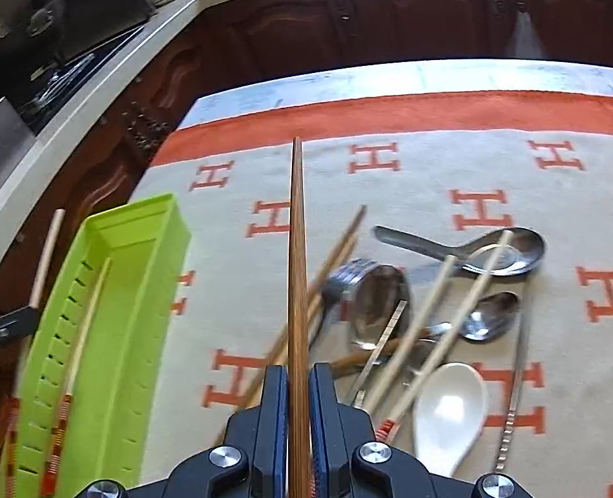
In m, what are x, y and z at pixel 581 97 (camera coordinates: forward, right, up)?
(0.349, 0.314, 0.181)

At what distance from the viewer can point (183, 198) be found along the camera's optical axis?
1.334 ft

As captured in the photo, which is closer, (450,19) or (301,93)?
(301,93)

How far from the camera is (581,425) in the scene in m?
0.171

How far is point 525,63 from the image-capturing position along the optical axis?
0.422 m

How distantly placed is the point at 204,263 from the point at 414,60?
79.1cm

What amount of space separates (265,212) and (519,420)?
0.865 feet

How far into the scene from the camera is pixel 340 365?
0.767ft

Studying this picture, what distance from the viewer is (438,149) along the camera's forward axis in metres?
0.346

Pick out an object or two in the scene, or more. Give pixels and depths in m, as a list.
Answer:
- tray (122, 355): 0.236 m
- white ceramic spoon (448, 410): 0.200 m
- dark brown chopstick (296, 252): 0.154 m

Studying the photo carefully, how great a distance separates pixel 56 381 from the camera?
0.918ft

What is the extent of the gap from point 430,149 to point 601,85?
10.98 inches

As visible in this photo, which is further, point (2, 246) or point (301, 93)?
point (301, 93)

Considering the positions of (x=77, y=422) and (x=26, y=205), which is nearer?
(x=77, y=422)

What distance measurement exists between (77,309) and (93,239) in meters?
0.077

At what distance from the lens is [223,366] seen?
26.5cm

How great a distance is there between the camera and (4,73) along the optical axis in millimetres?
526

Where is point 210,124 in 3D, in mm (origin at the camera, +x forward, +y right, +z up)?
(493, -125, 165)
